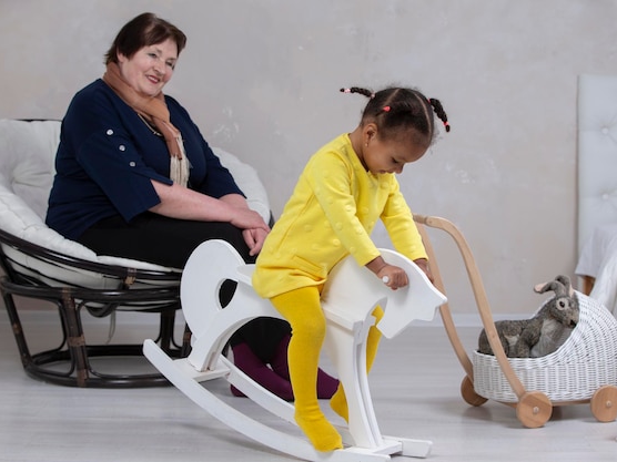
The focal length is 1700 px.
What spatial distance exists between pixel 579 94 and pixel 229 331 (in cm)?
306

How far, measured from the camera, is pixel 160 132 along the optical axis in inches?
190

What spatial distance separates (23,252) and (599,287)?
1827mm

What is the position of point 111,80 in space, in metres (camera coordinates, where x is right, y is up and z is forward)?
(-0.56, 0.43, 4.83)

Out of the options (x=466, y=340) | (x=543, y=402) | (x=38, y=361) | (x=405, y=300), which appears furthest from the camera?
(x=466, y=340)

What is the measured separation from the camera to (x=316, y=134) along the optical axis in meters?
6.62

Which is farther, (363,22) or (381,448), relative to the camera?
(363,22)

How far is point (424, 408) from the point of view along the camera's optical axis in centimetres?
438

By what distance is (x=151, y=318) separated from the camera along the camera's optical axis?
6.66 m

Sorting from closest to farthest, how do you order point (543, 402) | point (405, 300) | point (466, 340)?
point (405, 300) < point (543, 402) < point (466, 340)

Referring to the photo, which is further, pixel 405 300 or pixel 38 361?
pixel 38 361

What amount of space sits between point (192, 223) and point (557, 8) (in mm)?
2456

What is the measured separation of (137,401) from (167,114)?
91 cm

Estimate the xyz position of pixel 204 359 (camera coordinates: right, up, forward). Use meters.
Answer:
(-0.24, -0.30, 3.95)

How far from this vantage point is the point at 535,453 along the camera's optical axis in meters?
3.64

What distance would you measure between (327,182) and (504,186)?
3352 millimetres

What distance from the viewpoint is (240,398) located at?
4.50 m

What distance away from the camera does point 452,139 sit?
6.62m

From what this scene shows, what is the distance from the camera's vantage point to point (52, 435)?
384 cm

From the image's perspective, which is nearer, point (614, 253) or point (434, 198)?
point (614, 253)

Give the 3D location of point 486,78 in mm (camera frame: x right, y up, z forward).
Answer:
(689, 593, 6594)

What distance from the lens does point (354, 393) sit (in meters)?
3.44

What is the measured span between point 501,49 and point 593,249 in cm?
89
